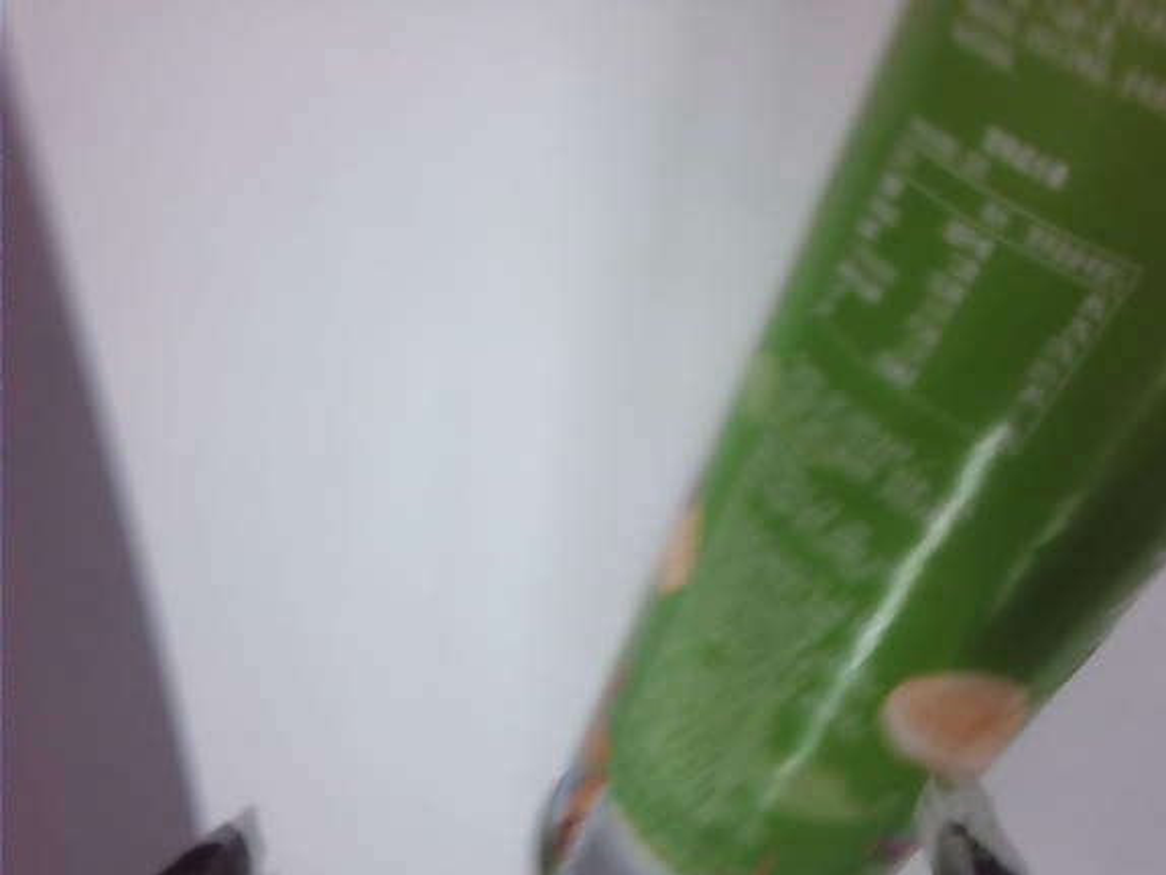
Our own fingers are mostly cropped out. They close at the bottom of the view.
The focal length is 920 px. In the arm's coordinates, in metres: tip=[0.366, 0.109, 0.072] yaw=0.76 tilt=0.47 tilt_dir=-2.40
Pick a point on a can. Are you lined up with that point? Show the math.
Can: pixel (1026, 356)
Spot straight below the gripper: (771, 577)
Gap right in the picture ≈ 0.027 m
Gap up in the picture ≈ 0.040 m
Picture right, in the arm's axes = (cos(yaw), sin(yaw)) = (cos(0.76), sin(0.76)) = (0.725, 0.689)
Picture up, in the arm's axes = (-sin(yaw), cos(yaw)) = (-0.689, 0.725)
Move = gap right × picture right + gap up × picture up = 0.027 × (0.725, 0.689) + 0.040 × (-0.689, 0.725) = (-0.008, 0.048) m
Goal = tip + move = (0.366, 0.109) + (-0.008, 0.048) = (0.358, 0.157) m
Distance to move = √((-0.008)² + 0.048²) = 0.049 m
Lined up (within 0.02 m)? 0.049 ≥ 0.02, so no
